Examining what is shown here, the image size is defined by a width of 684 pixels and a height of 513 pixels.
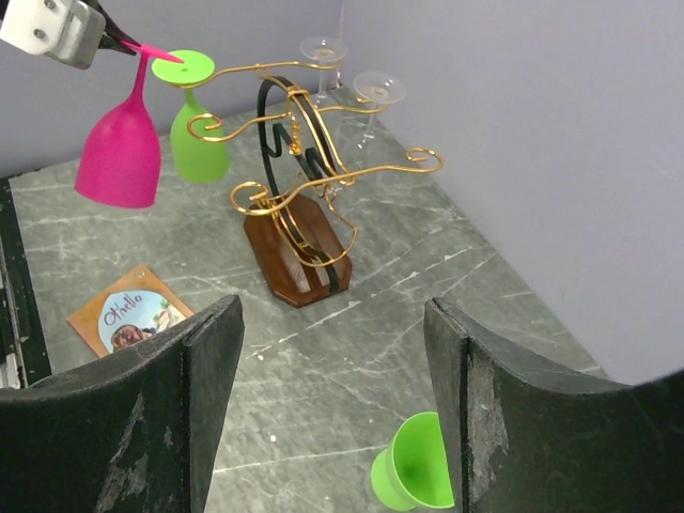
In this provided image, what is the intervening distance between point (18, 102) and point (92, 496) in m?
0.858

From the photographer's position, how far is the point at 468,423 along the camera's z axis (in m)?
0.099

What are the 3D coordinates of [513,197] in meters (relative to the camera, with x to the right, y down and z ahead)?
(0.266, -0.092, 0.682)

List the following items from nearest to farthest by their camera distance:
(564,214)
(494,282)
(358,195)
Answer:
(564,214) < (494,282) < (358,195)

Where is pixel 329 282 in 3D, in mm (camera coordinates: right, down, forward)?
(-32, 46, 662)

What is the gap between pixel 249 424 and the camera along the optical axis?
0.550 meters

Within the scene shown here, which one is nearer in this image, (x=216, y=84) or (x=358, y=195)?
(x=358, y=195)

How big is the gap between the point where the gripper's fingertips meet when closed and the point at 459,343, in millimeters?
53

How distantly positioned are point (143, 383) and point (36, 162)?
36.12 inches

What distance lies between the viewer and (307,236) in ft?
2.343

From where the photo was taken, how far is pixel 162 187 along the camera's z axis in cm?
76.1

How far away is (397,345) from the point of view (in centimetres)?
63.5

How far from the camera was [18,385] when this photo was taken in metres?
0.546

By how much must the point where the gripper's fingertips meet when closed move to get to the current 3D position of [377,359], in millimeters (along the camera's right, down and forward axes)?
(44, 139, 469)

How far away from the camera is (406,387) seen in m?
0.599

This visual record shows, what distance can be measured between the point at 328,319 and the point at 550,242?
364 millimetres

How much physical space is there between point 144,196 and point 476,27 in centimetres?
51.8

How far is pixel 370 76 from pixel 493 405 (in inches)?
21.22

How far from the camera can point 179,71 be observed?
0.524 m

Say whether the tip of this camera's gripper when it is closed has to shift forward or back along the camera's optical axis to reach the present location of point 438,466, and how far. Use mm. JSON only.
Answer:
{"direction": "forward", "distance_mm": 309}

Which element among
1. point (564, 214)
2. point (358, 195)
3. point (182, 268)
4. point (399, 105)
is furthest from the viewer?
point (399, 105)

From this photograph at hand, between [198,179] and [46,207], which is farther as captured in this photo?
[46,207]

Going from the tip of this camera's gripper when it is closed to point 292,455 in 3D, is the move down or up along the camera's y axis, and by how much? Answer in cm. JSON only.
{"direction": "down", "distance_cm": 24.2}

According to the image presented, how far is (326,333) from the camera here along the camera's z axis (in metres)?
0.633

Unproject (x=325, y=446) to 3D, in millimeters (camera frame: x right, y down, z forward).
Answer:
(-32, 251, 545)

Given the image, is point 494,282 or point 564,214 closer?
point 564,214

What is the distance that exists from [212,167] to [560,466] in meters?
0.631
